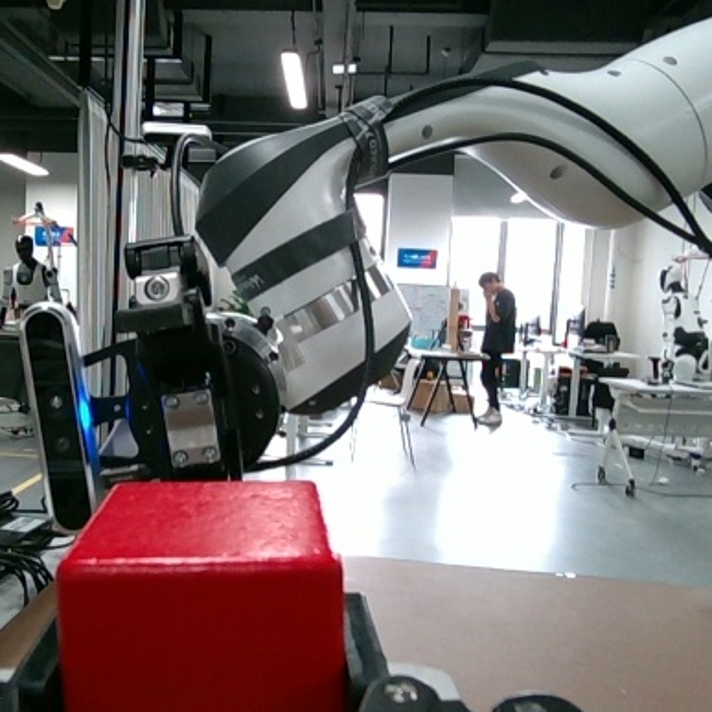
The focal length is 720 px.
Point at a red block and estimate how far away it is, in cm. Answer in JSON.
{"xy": [203, 587], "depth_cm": 12.7}
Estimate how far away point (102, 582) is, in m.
0.127
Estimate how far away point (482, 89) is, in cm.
43.1
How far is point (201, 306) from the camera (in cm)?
39.6
